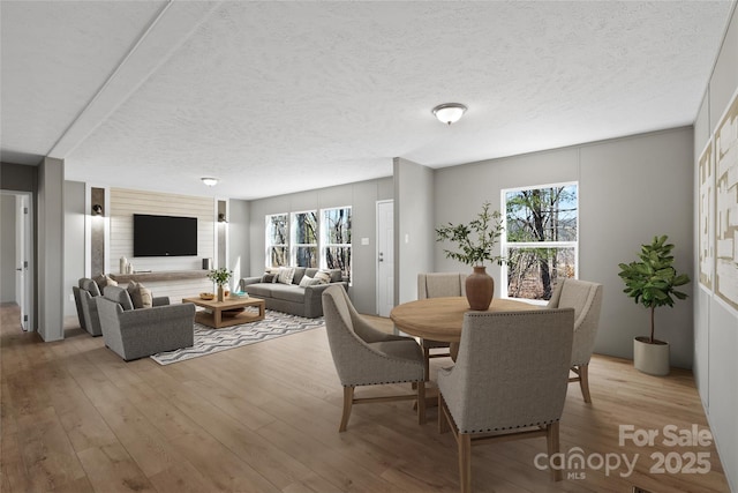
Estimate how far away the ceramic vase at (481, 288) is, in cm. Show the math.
Opposite edges: (479, 265), (479, 311)
Real size ≈ 33.7 cm
Size in pixels = 311 - 265 = 46 px
Focal length ≈ 350 px
Depth = focal length · real size / size in pixels = 350 · 33.7 / 46 = 256.4 cm
